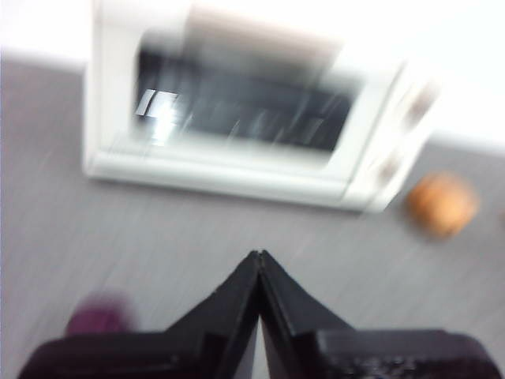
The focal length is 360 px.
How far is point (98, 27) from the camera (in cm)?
30.5
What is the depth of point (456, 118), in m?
0.882
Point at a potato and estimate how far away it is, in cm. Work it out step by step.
Position in the image: (443, 204)
Opposite edges: (418, 180), (464, 226)
Size in pixels = √((464 - 418)² + (226 - 180)²) = 65 px
Physical size ≈ 8.6 cm
Distance = focal length × physical size / size in pixels = 360 × 8.6 / 65 = 47.6 cm
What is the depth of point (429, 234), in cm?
48.8
